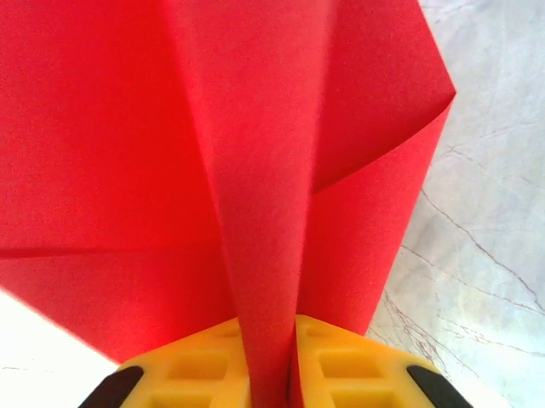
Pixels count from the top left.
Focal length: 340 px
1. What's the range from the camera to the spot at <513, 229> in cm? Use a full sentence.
Relative to the camera, the spot at <513, 229> sits at a depth of 7.5 centimetres.
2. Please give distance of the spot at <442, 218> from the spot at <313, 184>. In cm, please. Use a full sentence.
A straight line from the spot at <442, 218> to the spot at <313, 184> would be 3.1 centimetres long.
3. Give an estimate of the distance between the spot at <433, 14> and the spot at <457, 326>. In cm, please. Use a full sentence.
Measured point to point, the spot at <433, 14> and the spot at <457, 326> are 7.4 centimetres apart.
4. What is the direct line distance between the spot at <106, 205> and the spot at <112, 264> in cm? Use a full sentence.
The actual distance between the spot at <106, 205> and the spot at <112, 264> is close to 1.6 centimetres.
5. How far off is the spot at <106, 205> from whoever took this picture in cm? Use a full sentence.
From where the picture was taken, the spot at <106, 205> is about 8.1 centimetres away.
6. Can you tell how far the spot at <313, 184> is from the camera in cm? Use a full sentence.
From where the picture was taken, the spot at <313, 184> is about 7.6 centimetres away.
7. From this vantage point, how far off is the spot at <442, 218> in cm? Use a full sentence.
In camera coordinates, the spot at <442, 218> has a depth of 7.7 centimetres.
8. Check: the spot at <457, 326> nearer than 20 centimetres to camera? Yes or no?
yes
